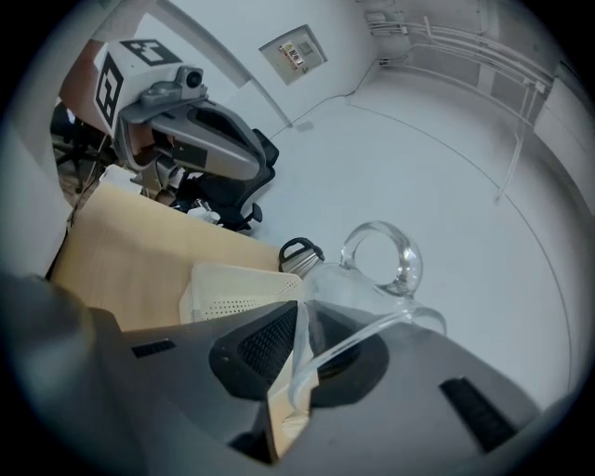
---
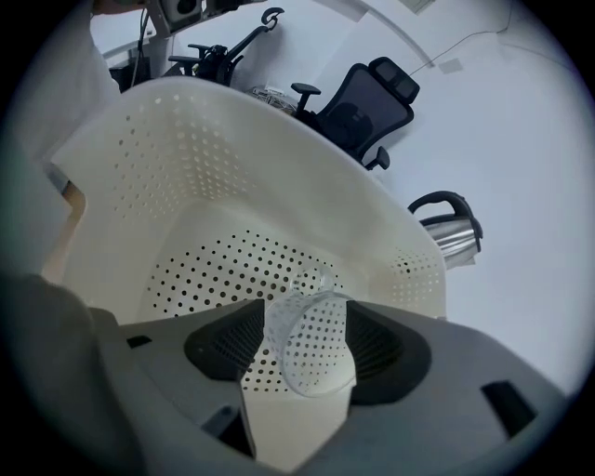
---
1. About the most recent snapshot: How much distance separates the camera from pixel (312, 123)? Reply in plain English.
The depth is 79.5 centimeters.
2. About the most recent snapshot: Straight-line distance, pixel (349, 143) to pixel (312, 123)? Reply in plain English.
It's about 28.6 centimeters.
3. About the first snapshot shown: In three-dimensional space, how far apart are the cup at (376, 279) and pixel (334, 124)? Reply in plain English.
148.5 centimeters
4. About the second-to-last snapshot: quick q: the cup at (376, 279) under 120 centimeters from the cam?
Yes.
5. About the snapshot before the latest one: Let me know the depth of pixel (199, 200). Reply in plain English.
Roughly 89.6 centimeters.
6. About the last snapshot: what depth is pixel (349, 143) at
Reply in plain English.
Somewhere near 83.3 centimeters.
